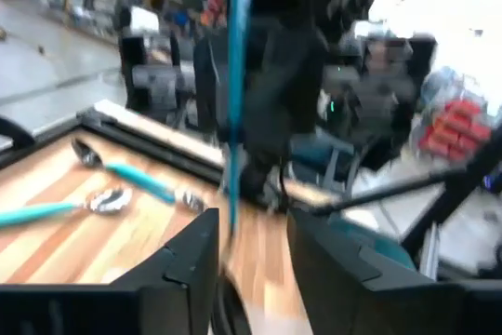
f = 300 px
Question: Distance from the end of the fingers to the spoon at column 110, row 200, please.
Answer: ~38.9 cm

Question: Measure the gap from the fingertips to the teal handle at column 5, row 219.
Answer: ~35.9 cm

